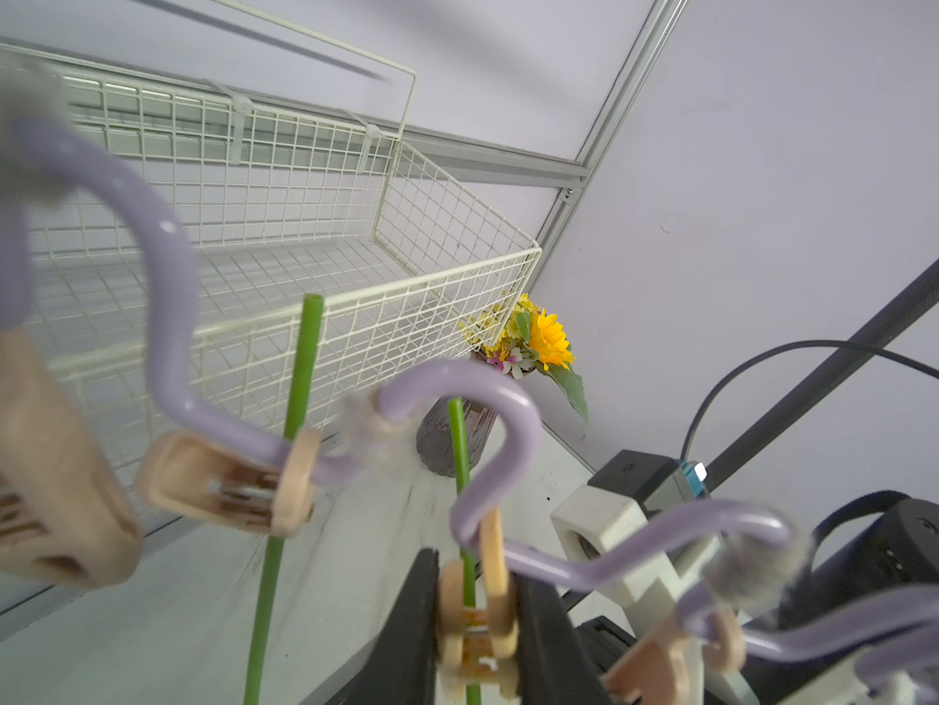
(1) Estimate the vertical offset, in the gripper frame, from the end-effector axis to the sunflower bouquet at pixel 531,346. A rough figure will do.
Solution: The gripper's vertical error to the sunflower bouquet at pixel 531,346, expressed in its own frame, is 11 cm down.
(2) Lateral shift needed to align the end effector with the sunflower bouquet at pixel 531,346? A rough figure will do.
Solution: 6 cm right to line up with the sunflower bouquet at pixel 531,346.
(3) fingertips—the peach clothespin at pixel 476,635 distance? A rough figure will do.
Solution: It measures 2 cm.
